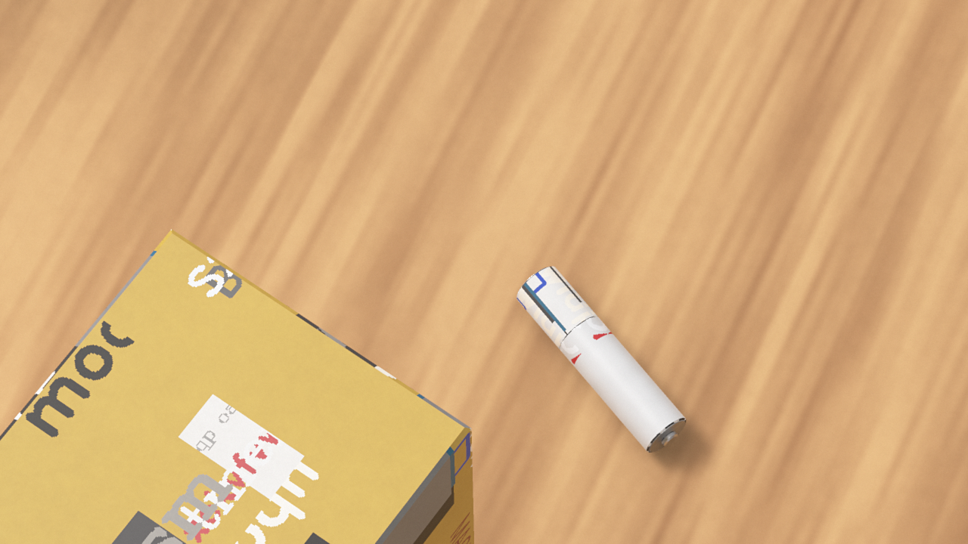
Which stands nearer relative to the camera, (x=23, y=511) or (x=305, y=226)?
(x=23, y=511)

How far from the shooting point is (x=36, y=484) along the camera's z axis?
56.2 centimetres

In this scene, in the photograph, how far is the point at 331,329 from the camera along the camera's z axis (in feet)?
2.465

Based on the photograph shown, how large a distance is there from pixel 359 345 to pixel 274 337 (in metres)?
0.178

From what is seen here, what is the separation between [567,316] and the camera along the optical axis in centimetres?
74.1

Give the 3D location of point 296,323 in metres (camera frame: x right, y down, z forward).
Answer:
(-0.030, 0.008, 0.573)

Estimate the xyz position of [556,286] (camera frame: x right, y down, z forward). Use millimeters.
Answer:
(15, 3, 744)

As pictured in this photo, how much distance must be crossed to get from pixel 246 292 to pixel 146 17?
0.715 feet

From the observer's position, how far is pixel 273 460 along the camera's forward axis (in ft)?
1.848

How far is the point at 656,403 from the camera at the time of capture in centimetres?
73.3

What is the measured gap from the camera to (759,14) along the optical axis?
78.1cm

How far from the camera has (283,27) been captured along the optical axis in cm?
78.1

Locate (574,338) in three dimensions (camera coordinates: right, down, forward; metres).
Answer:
(0.019, 0.014, 0.739)

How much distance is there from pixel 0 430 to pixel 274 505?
194mm

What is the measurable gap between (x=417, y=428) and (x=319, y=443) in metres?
0.016

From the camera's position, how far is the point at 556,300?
742mm

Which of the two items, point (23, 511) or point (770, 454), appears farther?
point (770, 454)

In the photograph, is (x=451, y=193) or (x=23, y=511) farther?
(x=451, y=193)

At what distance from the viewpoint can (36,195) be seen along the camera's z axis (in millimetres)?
764

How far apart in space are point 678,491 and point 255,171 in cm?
11.5

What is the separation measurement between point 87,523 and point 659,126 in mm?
244
